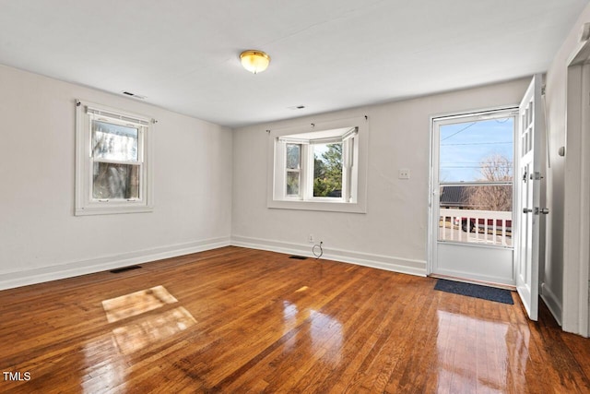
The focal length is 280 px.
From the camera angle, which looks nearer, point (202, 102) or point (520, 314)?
point (520, 314)

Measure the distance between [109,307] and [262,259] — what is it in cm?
224

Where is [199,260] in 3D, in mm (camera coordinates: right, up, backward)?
(-1471, -981, -4355)

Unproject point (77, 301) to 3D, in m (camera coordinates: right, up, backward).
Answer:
(-2.04, -0.98, -2.66)

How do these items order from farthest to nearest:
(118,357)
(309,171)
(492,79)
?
1. (309,171)
2. (492,79)
3. (118,357)

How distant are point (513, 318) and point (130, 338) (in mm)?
3040

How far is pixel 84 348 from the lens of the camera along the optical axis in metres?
1.84

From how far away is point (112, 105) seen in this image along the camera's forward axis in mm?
3822

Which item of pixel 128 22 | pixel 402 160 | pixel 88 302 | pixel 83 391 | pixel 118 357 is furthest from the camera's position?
pixel 402 160

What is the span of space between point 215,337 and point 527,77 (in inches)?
159

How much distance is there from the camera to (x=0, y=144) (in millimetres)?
2928

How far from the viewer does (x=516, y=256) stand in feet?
10.5

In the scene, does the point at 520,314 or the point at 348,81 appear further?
the point at 348,81

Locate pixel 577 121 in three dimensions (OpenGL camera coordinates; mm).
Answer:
(2104, 563, -2104)

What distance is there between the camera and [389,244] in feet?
13.0

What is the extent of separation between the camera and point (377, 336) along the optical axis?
206 centimetres

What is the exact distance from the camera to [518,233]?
315 centimetres

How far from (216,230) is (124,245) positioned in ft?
5.48

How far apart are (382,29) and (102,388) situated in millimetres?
2958

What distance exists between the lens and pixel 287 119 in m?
4.97

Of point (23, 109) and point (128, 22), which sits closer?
point (128, 22)

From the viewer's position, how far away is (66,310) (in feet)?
8.02

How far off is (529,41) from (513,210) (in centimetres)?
181
